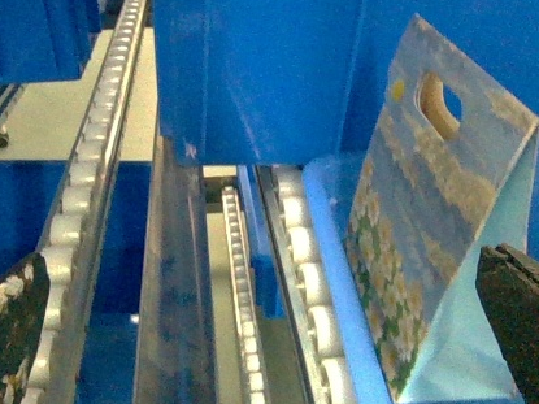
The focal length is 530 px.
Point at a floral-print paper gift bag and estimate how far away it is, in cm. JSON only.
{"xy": [446, 185], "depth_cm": 21.9}
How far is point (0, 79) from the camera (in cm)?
60.4
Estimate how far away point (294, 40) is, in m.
0.347
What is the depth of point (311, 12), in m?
0.336
